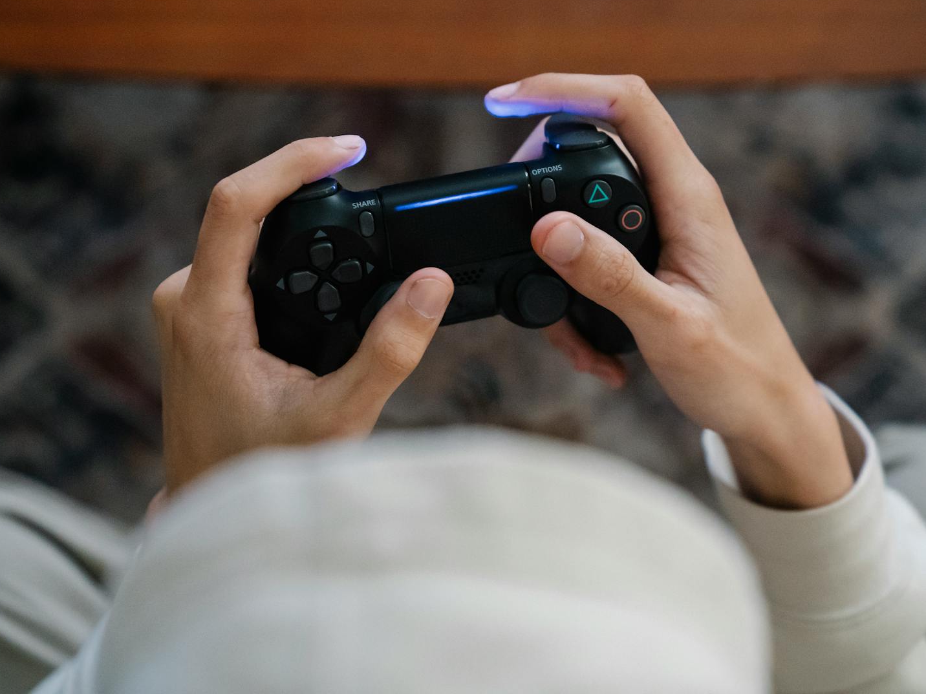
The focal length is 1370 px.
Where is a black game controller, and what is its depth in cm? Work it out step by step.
Position in the image: (451, 236)
Opposite edges: (254, 289), (649, 203)
Size in pixels = sqrt((649 - 254)**2 + (289 - 203)**2) = 404 px
Physical size ~ 15.8 cm
Depth = focal length * physical size / size in pixels = 1370 * 15.8 / 404 = 53.6 cm
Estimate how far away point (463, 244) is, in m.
0.538
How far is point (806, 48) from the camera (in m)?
0.701
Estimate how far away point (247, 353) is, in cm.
51.2
